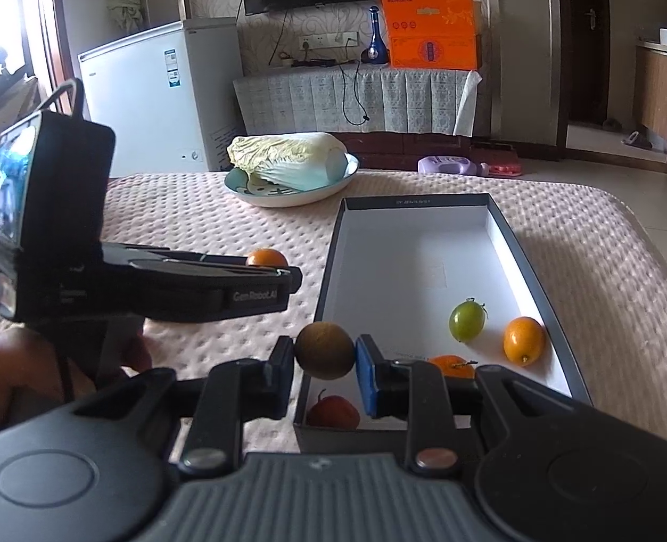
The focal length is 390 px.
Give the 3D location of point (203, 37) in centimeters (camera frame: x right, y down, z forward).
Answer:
(-66.0, -118.2, 167.3)

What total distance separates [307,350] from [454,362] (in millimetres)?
141

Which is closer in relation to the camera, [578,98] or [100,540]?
[100,540]

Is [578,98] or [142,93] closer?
[142,93]

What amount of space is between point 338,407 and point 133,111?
7.076 ft

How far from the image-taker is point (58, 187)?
11.1 centimetres

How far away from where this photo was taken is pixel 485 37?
168.2 centimetres

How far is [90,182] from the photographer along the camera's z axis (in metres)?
0.12

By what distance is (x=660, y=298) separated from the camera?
0.958 feet

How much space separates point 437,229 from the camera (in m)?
0.44

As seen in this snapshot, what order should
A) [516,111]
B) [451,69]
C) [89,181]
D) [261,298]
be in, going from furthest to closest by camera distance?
[516,111]
[451,69]
[261,298]
[89,181]

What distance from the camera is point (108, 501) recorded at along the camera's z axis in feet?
0.14

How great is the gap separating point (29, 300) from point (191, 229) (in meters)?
0.42

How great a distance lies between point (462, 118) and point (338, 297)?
155.3cm

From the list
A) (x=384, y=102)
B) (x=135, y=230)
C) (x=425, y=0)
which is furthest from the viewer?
(x=384, y=102)

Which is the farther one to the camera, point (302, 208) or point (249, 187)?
point (249, 187)

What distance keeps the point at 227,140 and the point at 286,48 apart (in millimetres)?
673

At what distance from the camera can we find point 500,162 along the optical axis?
177.9 centimetres

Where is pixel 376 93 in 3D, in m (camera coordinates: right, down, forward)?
(0.203, -0.811, 1.684)

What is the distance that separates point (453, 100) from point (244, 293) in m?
1.71

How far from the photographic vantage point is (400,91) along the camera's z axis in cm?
164.2

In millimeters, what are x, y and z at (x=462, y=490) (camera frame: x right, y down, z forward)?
(19, 33, 50)

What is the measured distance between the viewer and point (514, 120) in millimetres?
1898
